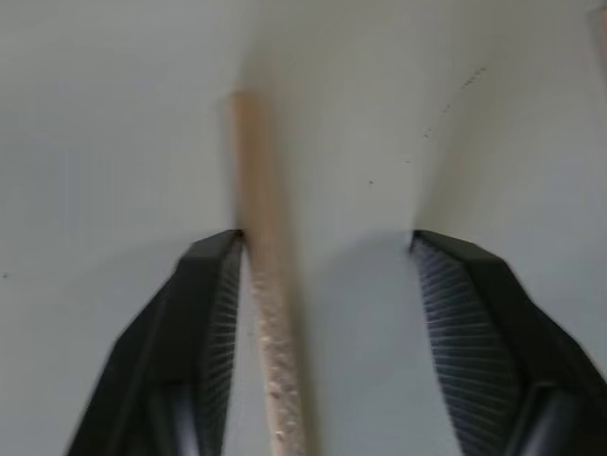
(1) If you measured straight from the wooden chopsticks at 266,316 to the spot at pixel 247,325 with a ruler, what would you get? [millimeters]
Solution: Somewhere around 5 millimetres.
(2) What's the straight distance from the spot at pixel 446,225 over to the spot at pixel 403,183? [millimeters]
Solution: approx 13 millimetres
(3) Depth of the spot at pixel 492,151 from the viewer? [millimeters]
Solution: Roughly 104 millimetres.
